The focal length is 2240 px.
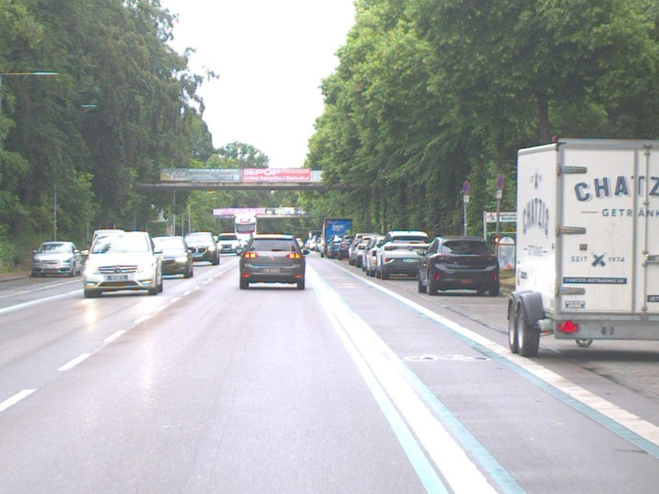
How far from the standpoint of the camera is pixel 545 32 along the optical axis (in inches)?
2220

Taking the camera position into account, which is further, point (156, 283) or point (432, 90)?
point (432, 90)

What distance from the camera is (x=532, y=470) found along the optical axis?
13928mm

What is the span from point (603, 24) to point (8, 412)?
39198 mm

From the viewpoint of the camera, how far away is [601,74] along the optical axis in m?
56.0

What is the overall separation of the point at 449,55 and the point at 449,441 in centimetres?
5499

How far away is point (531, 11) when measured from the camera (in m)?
56.8

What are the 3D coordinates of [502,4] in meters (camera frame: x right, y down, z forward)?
(4.37, -6.08, 56.61)

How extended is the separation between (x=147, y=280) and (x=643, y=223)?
29567 millimetres

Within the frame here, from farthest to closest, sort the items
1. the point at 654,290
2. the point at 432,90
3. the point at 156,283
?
the point at 432,90
the point at 156,283
the point at 654,290

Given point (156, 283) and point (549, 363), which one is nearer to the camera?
point (549, 363)

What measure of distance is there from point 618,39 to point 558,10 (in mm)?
1914

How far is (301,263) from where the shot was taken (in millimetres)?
58045

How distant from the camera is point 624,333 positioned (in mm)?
25519

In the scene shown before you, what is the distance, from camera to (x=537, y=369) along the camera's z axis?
24573 mm

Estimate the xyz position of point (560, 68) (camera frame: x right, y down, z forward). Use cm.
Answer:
(577, -445, 5625)

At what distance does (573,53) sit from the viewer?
184ft

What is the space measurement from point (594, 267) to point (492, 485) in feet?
41.3

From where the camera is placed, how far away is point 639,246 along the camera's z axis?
25493mm

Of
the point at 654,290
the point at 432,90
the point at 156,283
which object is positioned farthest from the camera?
the point at 432,90

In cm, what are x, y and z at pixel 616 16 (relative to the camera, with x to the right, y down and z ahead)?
(697, -556, 5454)

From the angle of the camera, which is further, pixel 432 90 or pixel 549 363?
pixel 432 90

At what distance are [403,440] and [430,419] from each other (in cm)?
191
